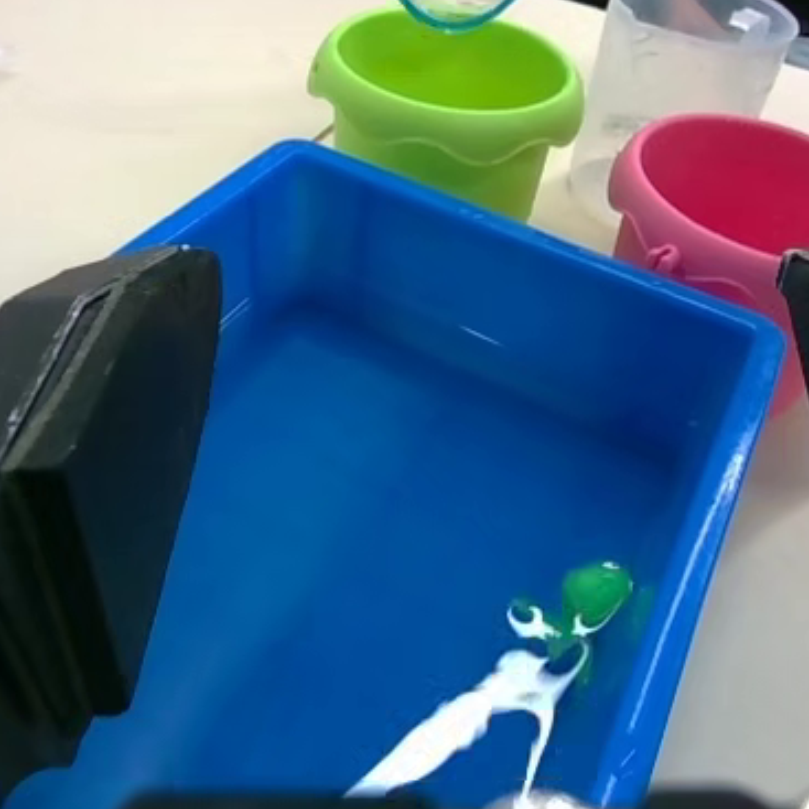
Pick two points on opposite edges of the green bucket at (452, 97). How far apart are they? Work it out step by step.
Real size ≈ 10.9 cm
Edges: (322, 46), (566, 143)
Size in the image = √((566 - 322)² + (143 - 46)²) = 263 px
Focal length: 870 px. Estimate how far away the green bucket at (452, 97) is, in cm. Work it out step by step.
Depth = focal length · real size / size in the image = 870 · 10.9 / 263 = 36.1 cm
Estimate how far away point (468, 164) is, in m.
0.344
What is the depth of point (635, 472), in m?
0.313
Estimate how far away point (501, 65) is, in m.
0.411
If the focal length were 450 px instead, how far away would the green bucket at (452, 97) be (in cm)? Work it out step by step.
Depth = focal length · real size / size in the image = 450 · 10.9 / 263 = 18.7 cm
